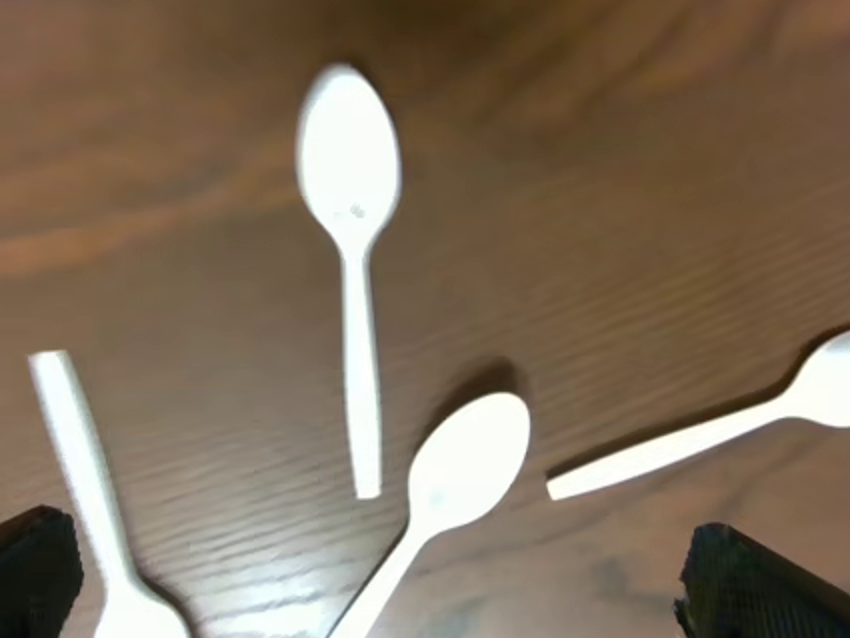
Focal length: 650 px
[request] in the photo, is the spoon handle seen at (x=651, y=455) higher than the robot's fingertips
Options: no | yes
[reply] yes
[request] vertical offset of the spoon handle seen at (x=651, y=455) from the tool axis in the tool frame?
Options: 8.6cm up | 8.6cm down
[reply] 8.6cm down
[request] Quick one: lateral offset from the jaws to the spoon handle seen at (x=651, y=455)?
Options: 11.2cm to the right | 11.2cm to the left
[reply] 11.2cm to the right
